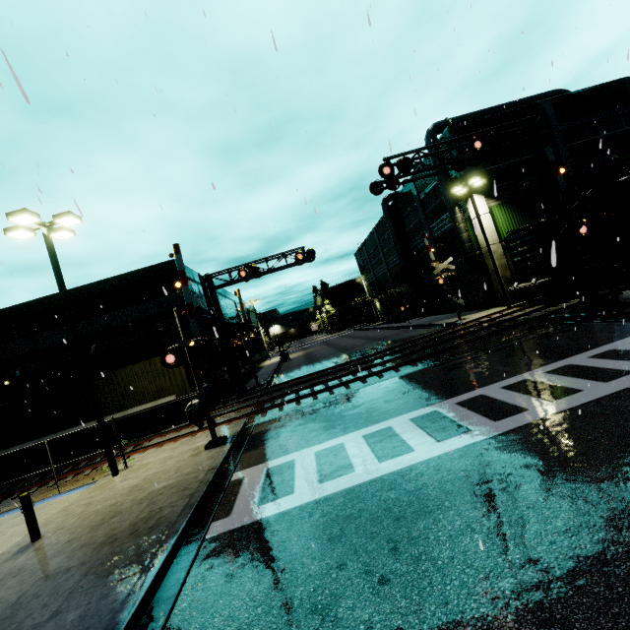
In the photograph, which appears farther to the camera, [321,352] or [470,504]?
[321,352]

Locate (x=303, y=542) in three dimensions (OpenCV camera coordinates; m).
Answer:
(-0.18, 3.69, 5.11)

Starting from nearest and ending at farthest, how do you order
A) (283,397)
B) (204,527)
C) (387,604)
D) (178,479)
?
(387,604)
(204,527)
(178,479)
(283,397)

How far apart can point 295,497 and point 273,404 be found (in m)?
9.54

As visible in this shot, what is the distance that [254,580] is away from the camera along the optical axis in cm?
463

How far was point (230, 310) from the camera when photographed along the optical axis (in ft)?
136

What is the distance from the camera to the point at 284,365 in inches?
1454

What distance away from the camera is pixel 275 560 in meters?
4.91

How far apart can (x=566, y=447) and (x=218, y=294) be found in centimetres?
3329

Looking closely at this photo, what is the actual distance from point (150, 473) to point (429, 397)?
31.4ft

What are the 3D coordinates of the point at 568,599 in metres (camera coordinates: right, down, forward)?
(2.47, 2.78, 3.07)

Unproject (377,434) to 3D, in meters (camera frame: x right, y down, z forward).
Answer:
(1.69, 3.23, 8.50)

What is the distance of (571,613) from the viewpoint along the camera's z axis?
2.95m

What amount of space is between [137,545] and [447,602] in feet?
18.9

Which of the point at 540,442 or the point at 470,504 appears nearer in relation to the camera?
the point at 470,504

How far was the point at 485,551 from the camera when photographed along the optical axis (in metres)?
3.89

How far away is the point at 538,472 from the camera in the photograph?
197 inches

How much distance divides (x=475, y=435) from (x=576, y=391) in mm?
2824

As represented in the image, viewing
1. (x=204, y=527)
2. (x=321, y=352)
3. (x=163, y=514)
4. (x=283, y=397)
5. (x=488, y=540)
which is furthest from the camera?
(x=321, y=352)

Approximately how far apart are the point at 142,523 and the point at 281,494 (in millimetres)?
3199

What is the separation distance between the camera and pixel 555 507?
4.22m

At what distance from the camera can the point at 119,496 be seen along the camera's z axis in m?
9.23
